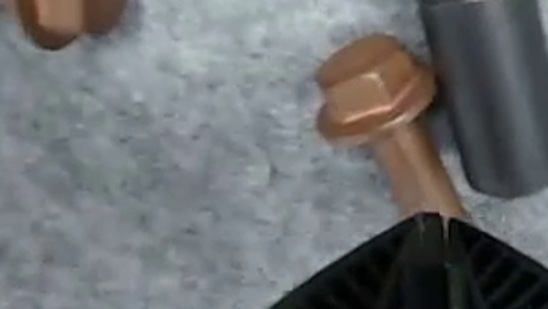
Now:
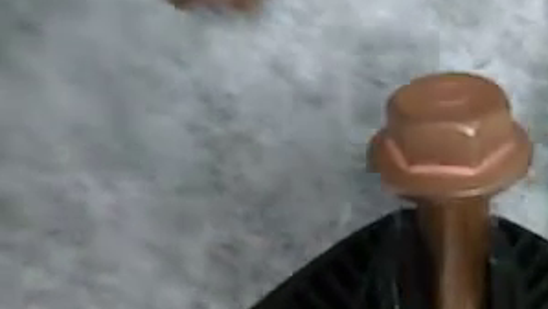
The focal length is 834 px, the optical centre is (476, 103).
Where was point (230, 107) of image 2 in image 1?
[144, 113]
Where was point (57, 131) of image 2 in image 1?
[17, 177]
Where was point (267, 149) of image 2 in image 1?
[188, 139]
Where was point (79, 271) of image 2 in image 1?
[84, 286]
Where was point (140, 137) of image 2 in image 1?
[83, 160]
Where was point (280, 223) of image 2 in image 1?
[225, 197]
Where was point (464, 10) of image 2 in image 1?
out of view
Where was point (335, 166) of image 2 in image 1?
[249, 135]
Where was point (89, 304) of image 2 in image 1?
out of view
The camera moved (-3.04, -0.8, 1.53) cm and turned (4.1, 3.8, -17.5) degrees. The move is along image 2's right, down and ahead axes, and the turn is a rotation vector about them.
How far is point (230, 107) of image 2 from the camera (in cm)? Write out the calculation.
Same point in image 1: (144, 113)
Lens distortion: small
Corrected for the turn = (144, 113) rotated by (-4.1, -3.8, 17.5) degrees = (83, 61)
Disparity in x = 83 - 230 = -147 px
Pixels from centre = 83 - 476 = -393 px
Depth = (focal length * move right - pixels from centre * move ahead) / disparity = (834 * (-3.04) - (-393) * 1.53) / (-147) = (-2535.36 - (-601.29)) / (-147) = -1934.07 / (-147) = 13.2 cm
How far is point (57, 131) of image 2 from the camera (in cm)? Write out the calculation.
Same point in image 1: (17, 177)
Lens distortion: small
Corrected for the turn = (17, 177) rotated by (-4.1, -3.8, 17.5) degrees = (-69, 84)
Disparity in x = -69 - 57 = -126 px
Pixels from centre = -69 - 476 = -545 px
Depth = (focal length * move right - pixels from centre * move ahead) / disparity = (834 * (-3.04) - (-545) * 1.53) / (-126) = (-2535.36 - (-833.85)) / (-126) = -1701.51 / (-126) = 13.5 cm
